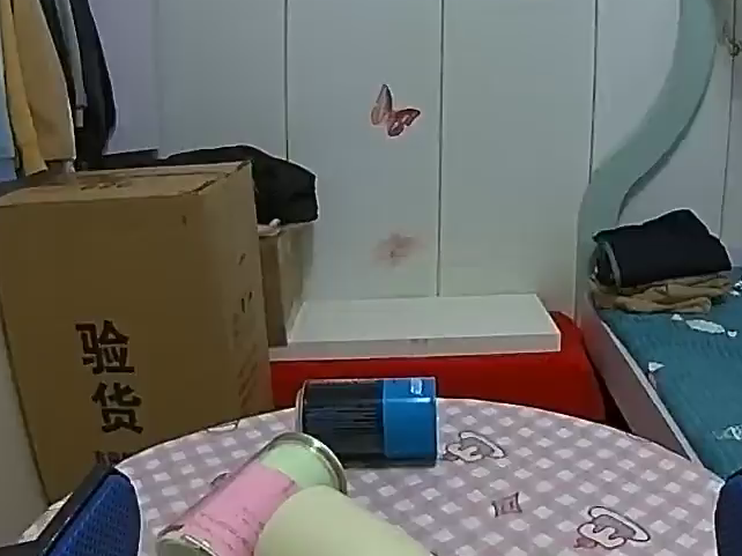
Estimate the physical length of the blue-black can at pixel (x=383, y=420) from the picture. Give it in centimeters. Roughly is fine.
11
Edge to edge, how wide is the blue-black can at pixel (x=383, y=420), in centimeters? Roughly is fine.
7
In this image, which is closer: the cardboard box at pixel (x=126, y=279) or the blue-black can at pixel (x=383, y=420)?
blue-black can
